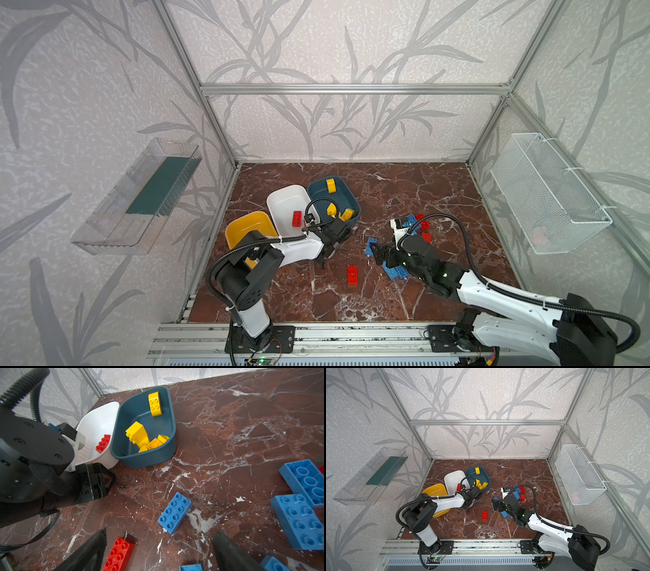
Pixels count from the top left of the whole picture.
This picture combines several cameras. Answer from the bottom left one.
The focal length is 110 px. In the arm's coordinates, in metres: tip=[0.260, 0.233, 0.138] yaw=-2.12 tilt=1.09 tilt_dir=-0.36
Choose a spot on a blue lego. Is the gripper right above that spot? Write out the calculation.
Blue lego: at (174, 513)
Spot straight below the gripper: (181, 544)
Gap right in the picture ≈ -0.004 m
Gap up in the picture ≈ 0.043 m
Picture right, in the arm's axes = (cos(yaw), sin(yaw)) = (cos(-2.12), sin(-2.12)) = (-0.522, -0.853)
Picture up, in the arm's axes = (-sin(yaw), cos(yaw)) = (0.853, -0.522)
Move = gap right * picture right + gap up * picture up = -0.004 * (-0.522, -0.853) + 0.043 * (0.853, -0.522) = (0.039, -0.019) m
New position = tip + move = (0.260, 0.233) + (0.039, -0.019) = (0.299, 0.214) m
Distance to move = sqrt(0.039^2 + (-0.019)^2) = 0.043 m
Lined up (within 0.02 m)? 0.043 >= 0.02, so no
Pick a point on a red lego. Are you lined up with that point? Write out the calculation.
Red lego: at (119, 554)
Spot straight below the gripper: (181, 544)
Gap right in the picture ≈ -0.107 m
Gap up in the picture ≈ -0.014 m
Picture right, in the arm's axes = (cos(yaw), sin(yaw)) = (cos(-2.12), sin(-2.12)) = (-0.522, -0.853)
Picture up, in the arm's axes = (-sin(yaw), cos(yaw)) = (0.853, -0.522)
Move = gap right * picture right + gap up * picture up = -0.107 * (-0.522, -0.853) + (-0.014) * (0.853, -0.522) = (0.044, 0.099) m
New position = tip + move = (0.260, 0.233) + (0.044, 0.099) = (0.304, 0.332) m
Distance to move = sqrt(0.044^2 + 0.099^2) = 0.108 m
Lined up (within 0.02 m)? 0.108 >= 0.02, so no
